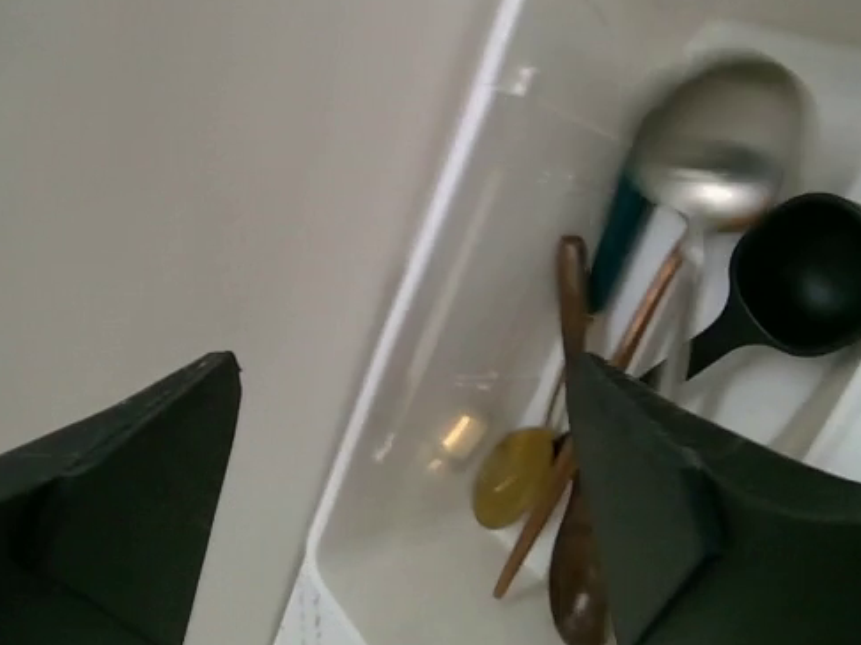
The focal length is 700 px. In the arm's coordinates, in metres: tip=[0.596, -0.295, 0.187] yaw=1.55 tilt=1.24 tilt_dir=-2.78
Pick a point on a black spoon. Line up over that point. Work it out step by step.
Black spoon: at (814, 275)
Going straight down, the gripper lands at: (716, 385)
Gap right in the image ≈ 0.041 m
Gap up in the image ≈ 0.031 m
Image right, in the arm's axes = (cos(yaw), sin(yaw)) = (cos(1.55), sin(1.55)) = (0.021, 1.000)
Image up, in the arm's axes = (-sin(yaw), cos(yaw)) = (-1.000, 0.021)
Move = gap right * image right + gap up * image up = 0.041 * (0.021, 1.000) + 0.031 * (-1.000, 0.021) = (-0.030, 0.042) m
Goal = tip + move = (0.596, -0.295) + (-0.030, 0.042) = (0.566, -0.253) m
Length of the move = sqrt((-0.030)^2 + 0.042^2) = 0.052 m
Lined up before moving (within 0.02 m)? 0.052 >= 0.02, so no
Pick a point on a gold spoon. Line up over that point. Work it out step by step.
Gold spoon: at (511, 477)
Going straight down, the gripper lands at: (716, 385)
Gap right in the image ≈ -0.080 m
Gap up in the image ≈ -0.035 m
Image right, in the arm's axes = (cos(yaw), sin(yaw)) = (cos(1.55), sin(1.55)) = (0.021, 1.000)
Image up, in the arm's axes = (-sin(yaw), cos(yaw)) = (-1.000, 0.021)
Move = gap right * image right + gap up * image up = -0.080 * (0.021, 1.000) + (-0.035) * (-1.000, 0.021) = (0.033, -0.081) m
Goal = tip + move = (0.596, -0.295) + (0.033, -0.081) = (0.629, -0.376) m
Length of the move = sqrt(0.033^2 + (-0.081)^2) = 0.087 m
Lined up before moving (within 0.02 m)? 0.087 >= 0.02, so no
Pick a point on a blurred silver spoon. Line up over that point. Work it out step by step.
Blurred silver spoon: at (718, 140)
Going straight down, the gripper lands at: (716, 385)
Gap right in the image ≈ 0.020 m
Gap up in the image ≈ 0.078 m
Image right, in the arm's axes = (cos(yaw), sin(yaw)) = (cos(1.55), sin(1.55)) = (0.021, 1.000)
Image up, in the arm's axes = (-sin(yaw), cos(yaw)) = (-1.000, 0.021)
Move = gap right * image right + gap up * image up = 0.020 * (0.021, 1.000) + 0.078 * (-1.000, 0.021) = (-0.078, 0.022) m
Goal = tip + move = (0.596, -0.295) + (-0.078, 0.022) = (0.518, -0.273) m
Length of the move = sqrt((-0.078)^2 + 0.022^2) = 0.081 m
Lined up before moving (within 0.02 m)? 0.081 >= 0.02, so no
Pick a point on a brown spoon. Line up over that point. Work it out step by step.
Brown spoon: at (578, 601)
Going straight down, the gripper lands at: (716, 385)
Gap right in the image ≈ -0.057 m
Gap up in the image ≈ -0.081 m
Image right, in the arm's axes = (cos(yaw), sin(yaw)) = (cos(1.55), sin(1.55)) = (0.021, 1.000)
Image up, in the arm's axes = (-sin(yaw), cos(yaw)) = (-1.000, 0.021)
Move = gap right * image right + gap up * image up = -0.057 * (0.021, 1.000) + (-0.081) * (-1.000, 0.021) = (0.080, -0.059) m
Goal = tip + move = (0.596, -0.295) + (0.080, -0.059) = (0.676, -0.354) m
Length of the move = sqrt(0.080^2 + (-0.059)^2) = 0.099 m
Lined up before moving (within 0.02 m)? 0.099 >= 0.02, so no
